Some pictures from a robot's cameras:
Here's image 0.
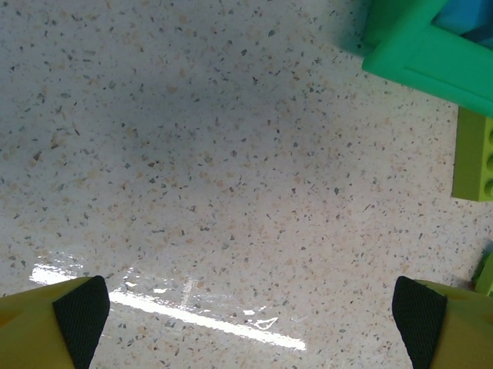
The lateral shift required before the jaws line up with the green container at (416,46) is 3.0 inches to the right.
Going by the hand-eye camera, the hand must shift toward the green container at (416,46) up.
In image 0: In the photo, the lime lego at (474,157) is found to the right of the gripper.
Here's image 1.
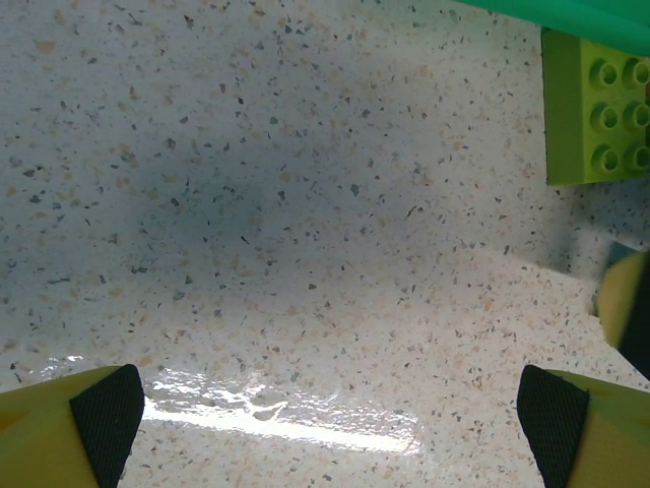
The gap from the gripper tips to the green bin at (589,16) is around 5.8 inches.
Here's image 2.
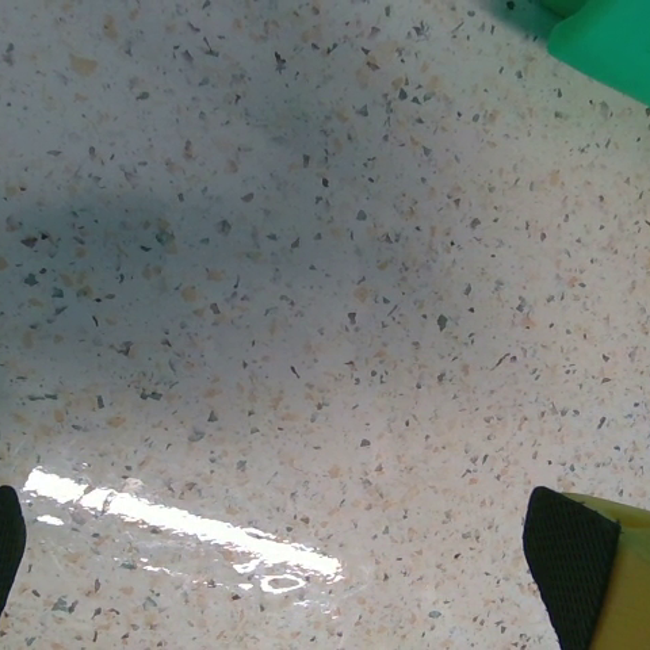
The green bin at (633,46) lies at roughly 4.4 inches from the camera.
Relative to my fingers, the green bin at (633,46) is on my right.
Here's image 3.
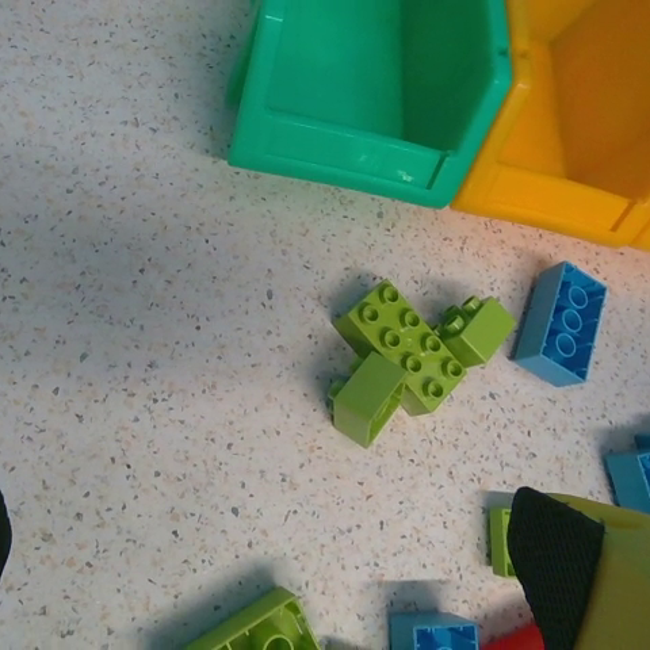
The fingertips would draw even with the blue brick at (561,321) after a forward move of 7.6 inches.
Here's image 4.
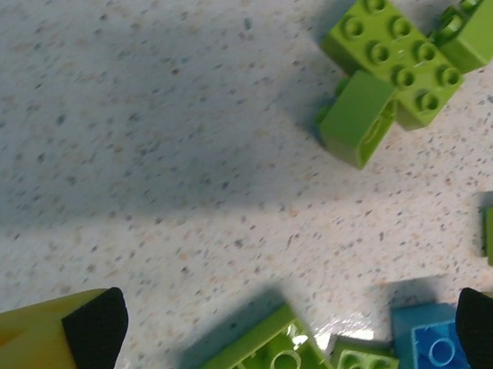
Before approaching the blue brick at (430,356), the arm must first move 2.6 inches to the right and 2.9 inches down.
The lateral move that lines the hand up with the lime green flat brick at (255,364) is 0.6 inches to the left.
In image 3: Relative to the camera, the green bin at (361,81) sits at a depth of 12.5 inches.
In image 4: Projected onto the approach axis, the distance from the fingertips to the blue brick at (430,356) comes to 1.6 inches.
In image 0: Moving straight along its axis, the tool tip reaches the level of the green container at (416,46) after 3.3 inches.
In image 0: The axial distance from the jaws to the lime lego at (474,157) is 4.3 inches.
